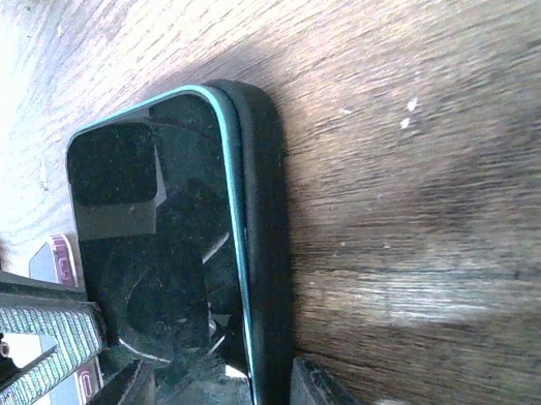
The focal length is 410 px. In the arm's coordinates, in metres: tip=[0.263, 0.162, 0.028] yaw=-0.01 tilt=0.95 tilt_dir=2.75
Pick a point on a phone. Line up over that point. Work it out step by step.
Phone: pixel (178, 177)
Spot straight below the gripper: (227, 383)
Offset right in the image ~ -0.015 m
Offset up in the image ~ 0.049 m
Image right, in the arm's axes = (cos(yaw), sin(yaw)) = (cos(-0.01), sin(-0.01)) = (1.000, -0.010)
Image up, in the arm's axes = (-sin(yaw), cos(yaw)) = (0.010, 1.000)
Move = offset right * image right + offset up * image up = -0.015 * (1.000, -0.010) + 0.049 * (0.010, 1.000) = (-0.015, 0.049) m
Target = tip + move = (0.263, 0.162) + (-0.015, 0.049) = (0.248, 0.211) m
Distance to move = sqrt((-0.015)**2 + 0.049**2) = 0.051 m
Lined up already (within 0.02 m)? 0.051 >= 0.02, so no
